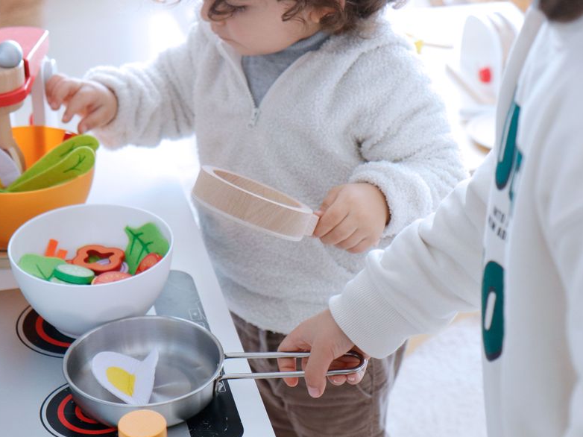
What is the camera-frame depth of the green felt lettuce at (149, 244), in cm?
99.6
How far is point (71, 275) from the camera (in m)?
0.929
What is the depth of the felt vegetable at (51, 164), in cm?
108.0
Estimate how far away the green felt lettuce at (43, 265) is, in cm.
94.5
